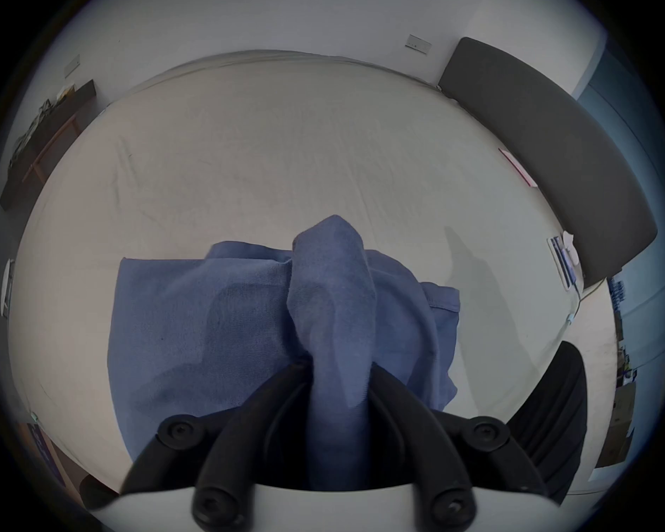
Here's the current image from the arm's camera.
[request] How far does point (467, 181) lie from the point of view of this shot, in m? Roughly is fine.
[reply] 0.30 m
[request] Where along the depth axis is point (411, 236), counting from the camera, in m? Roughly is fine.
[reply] 0.21 m
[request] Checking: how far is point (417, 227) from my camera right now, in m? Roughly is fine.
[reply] 0.21 m
